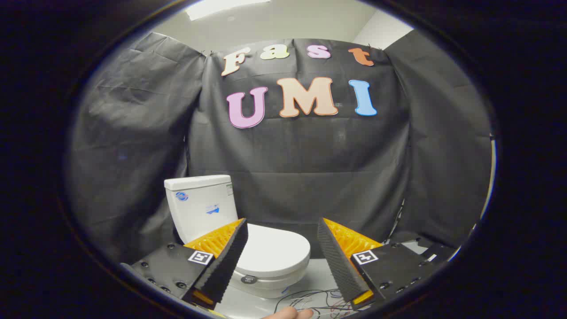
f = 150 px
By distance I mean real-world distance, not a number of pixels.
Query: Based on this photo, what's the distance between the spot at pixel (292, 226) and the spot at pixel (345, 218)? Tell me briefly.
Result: I get 34.5 cm.
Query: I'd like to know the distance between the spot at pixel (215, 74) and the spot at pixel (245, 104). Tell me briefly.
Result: ~52.6 cm
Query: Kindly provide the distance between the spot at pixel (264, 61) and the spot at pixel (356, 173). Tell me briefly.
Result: Looks like 108.9 cm.
